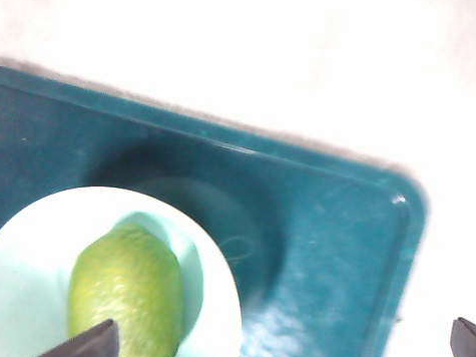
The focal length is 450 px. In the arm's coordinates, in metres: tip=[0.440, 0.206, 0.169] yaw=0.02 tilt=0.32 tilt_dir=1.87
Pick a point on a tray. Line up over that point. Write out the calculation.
Tray: pixel (318, 231)
Spot straight below the gripper: (305, 262)
Error right in the image ≈ 0.006 m
Error up in the image ≈ 0.018 m
Image right, in the arm's axes = (cos(yaw), sin(yaw)) = (cos(0.02), sin(0.02)) = (1.000, 0.020)
Image up, in the arm's axes = (-sin(yaw), cos(yaw)) = (-0.020, 1.000)
Move = error right × image right + error up × image up = 0.006 × (1.000, 0.020) + 0.018 × (-0.020, 1.000) = (0.006, 0.018) m
Target = tip + move = (0.440, 0.206) + (0.006, 0.018) = (0.446, 0.224) m
Distance to move = √(0.006² + 0.018²) = 0.019 m
Already lined up (within 0.02 m)? 0.019 < 0.02, so yes
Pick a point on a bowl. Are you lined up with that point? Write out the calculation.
Bowl: pixel (19, 295)
Spot straight below the gripper: (305, 262)
Error right in the image ≈ -0.131 m
Error up in the image ≈ -0.011 m
Image right, in the arm's axes = (cos(yaw), sin(yaw)) = (cos(0.02), sin(0.02)) = (1.000, 0.020)
Image up, in the arm's axes = (-sin(yaw), cos(yaw)) = (-0.020, 1.000)
Move = error right × image right + error up × image up = -0.131 × (1.000, 0.020) + (-0.011) × (-0.020, 1.000) = (-0.131, -0.014) m
Target = tip + move = (0.440, 0.206) + (-0.131, -0.014) = (0.309, 0.192) m
Distance to move = √((-0.131)² + (-0.014)²) = 0.132 m
Lined up (within 0.02 m)? 0.132 ≥ 0.02, so no
